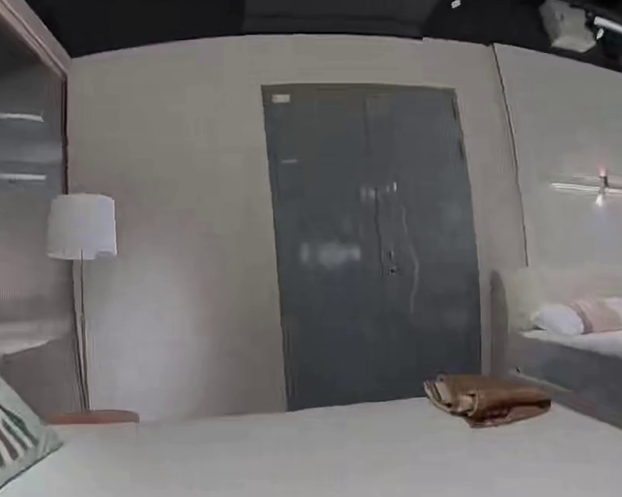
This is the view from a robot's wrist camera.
Is the spot at pixel (335, 142) further away from the camera than the spot at pixel (389, 420)? Return a boolean.
true
Where along the depth axis is the spot at pixel (357, 295), counting from the camera, in m?
3.00 meters
How far off is the spot at pixel (448, 237) from whoever took this picture, in m?
3.15 meters
